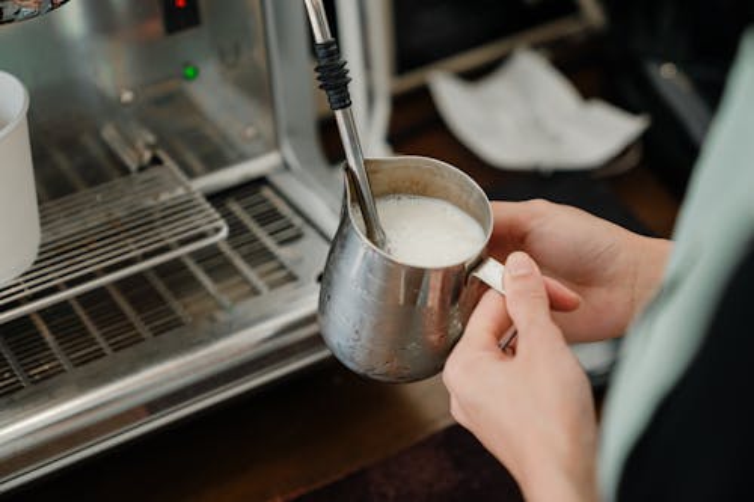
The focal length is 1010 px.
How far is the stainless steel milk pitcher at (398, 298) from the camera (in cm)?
56.5
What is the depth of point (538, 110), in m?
1.215
